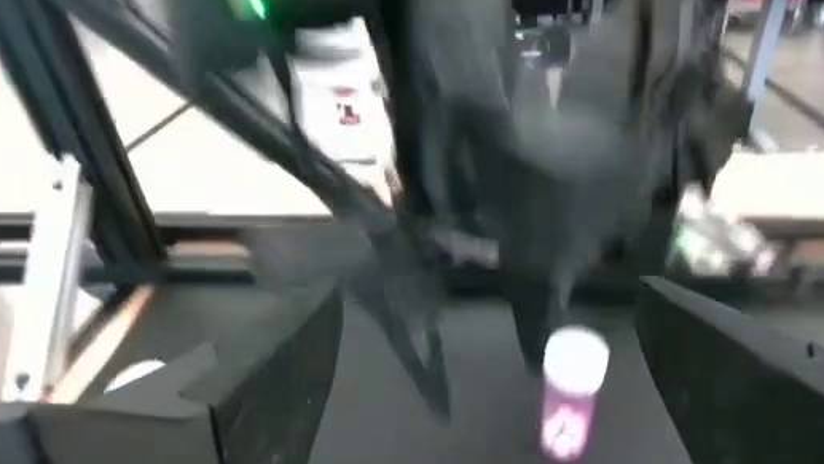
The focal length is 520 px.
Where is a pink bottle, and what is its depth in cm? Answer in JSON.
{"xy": [574, 365], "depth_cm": 22.2}
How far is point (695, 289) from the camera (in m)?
0.34
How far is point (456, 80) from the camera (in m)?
0.18
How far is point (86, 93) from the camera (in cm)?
30.9
